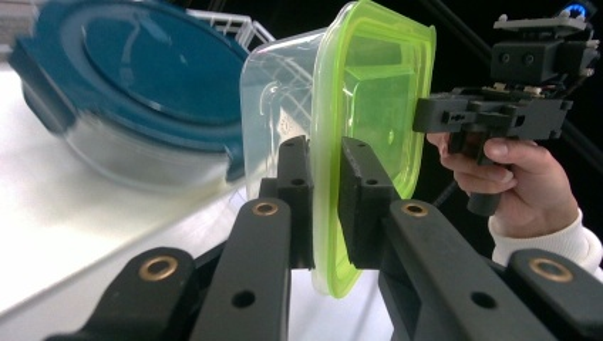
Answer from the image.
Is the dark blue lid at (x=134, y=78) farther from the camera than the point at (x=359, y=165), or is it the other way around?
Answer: The dark blue lid at (x=134, y=78).
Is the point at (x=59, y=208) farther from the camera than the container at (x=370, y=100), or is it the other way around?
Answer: The point at (x=59, y=208).
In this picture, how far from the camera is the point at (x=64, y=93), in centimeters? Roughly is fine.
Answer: That's 14 cm.
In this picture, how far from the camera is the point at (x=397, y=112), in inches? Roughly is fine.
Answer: Depth: 8 in.
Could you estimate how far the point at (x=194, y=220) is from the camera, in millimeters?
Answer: I'd say 430 mm.
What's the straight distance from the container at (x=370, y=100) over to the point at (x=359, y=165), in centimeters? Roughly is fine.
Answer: I get 12 cm.
